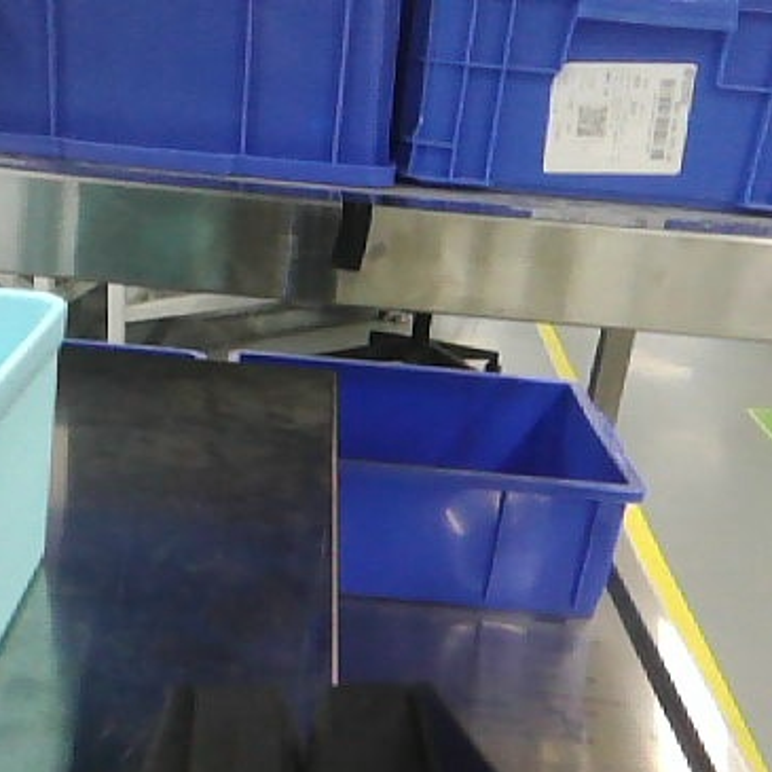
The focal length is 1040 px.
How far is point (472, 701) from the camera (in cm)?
99.4
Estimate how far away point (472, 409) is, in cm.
127.8
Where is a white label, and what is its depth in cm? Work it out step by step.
Pixel: (620, 115)
Endpoints: (551, 116), (689, 120)
Apparent size = sqrt((689 - 551)^2 + (120 - 116)^2) = 138 px
Physical size ≈ 9.3 cm
Distance from the camera = focal length * physical size / apparent size = 1040 * 9.3 / 138 = 70.1 cm
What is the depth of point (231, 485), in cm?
47.6
